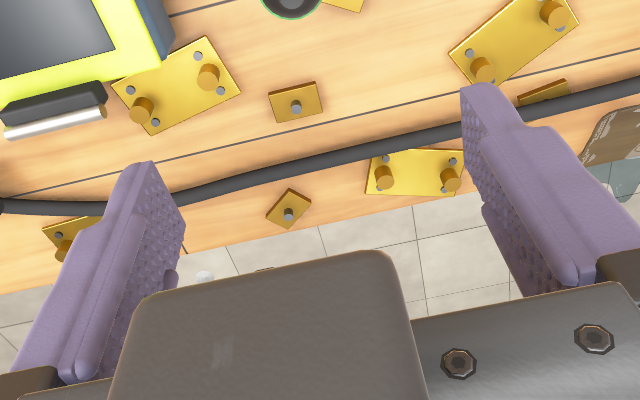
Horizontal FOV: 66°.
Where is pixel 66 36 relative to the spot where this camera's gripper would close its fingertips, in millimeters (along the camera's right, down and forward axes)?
(-178, -104, 194)

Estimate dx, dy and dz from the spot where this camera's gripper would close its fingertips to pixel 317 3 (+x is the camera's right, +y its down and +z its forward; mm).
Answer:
(1, -87, 91)

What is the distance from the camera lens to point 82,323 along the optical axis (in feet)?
0.340

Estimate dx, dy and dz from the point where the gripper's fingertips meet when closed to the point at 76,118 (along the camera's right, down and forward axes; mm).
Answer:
(-176, -47, 205)

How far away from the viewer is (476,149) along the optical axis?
0.451ft

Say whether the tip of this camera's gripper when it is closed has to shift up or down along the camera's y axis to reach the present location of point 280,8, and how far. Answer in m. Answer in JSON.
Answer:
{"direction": "up", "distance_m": 0.082}

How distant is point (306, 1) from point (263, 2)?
0.024 m

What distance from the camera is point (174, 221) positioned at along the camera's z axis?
0.160m

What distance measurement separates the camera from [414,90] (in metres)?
0.463

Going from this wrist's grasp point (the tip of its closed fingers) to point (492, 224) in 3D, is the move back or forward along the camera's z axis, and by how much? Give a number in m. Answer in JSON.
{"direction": "back", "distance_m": 0.026}

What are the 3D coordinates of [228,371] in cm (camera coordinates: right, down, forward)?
(-0.9, 1.6, 4.7)

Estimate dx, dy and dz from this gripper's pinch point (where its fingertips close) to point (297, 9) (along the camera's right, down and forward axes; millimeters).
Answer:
(-8, -81, 86)

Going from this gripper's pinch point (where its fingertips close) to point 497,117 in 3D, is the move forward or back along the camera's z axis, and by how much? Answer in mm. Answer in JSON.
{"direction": "back", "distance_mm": 30}

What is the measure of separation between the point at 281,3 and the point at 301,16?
2.5 cm

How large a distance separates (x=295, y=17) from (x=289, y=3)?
21 millimetres

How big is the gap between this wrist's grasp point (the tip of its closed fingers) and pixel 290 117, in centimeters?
31.3

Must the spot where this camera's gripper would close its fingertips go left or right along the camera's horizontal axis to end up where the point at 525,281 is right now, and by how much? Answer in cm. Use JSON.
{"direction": "right", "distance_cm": 5.0}

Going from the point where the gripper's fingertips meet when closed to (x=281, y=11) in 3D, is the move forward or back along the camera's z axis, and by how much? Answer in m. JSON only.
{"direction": "forward", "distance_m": 0.088}

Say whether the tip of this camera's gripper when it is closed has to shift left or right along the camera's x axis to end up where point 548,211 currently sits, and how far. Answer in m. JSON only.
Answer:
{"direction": "right", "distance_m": 0.048}

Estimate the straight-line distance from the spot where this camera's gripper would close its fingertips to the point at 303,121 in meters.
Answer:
0.324
